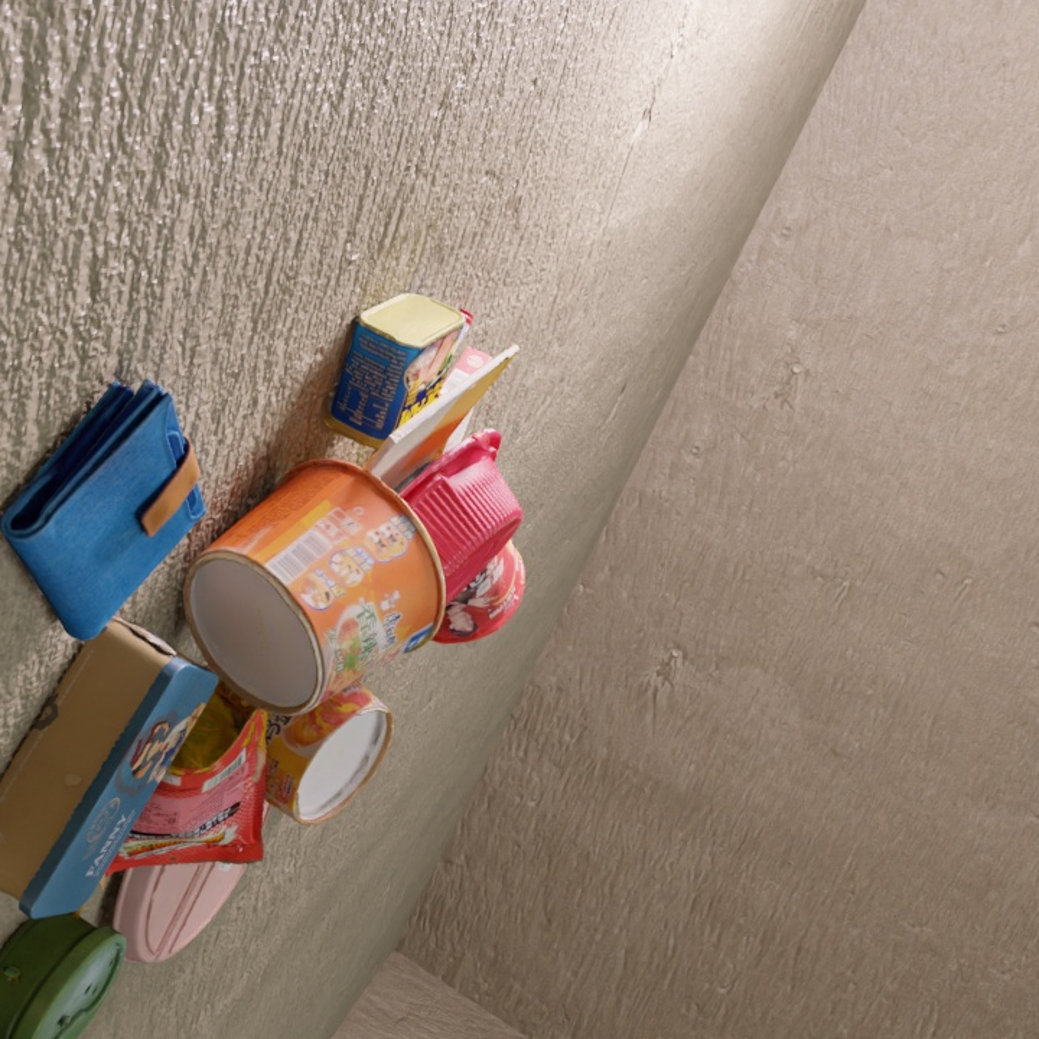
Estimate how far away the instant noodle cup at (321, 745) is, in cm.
101.3
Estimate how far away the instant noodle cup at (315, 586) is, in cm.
86.6
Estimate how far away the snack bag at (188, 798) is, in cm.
93.5
